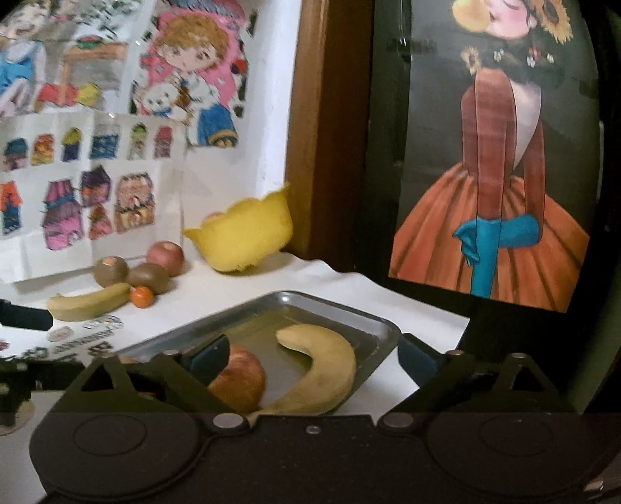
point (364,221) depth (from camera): 31.1 inches
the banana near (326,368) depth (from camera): 8.7 inches
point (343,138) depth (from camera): 25.2 inches
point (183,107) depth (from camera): 17.8 inches
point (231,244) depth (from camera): 17.6 inches
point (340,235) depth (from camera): 29.1 inches
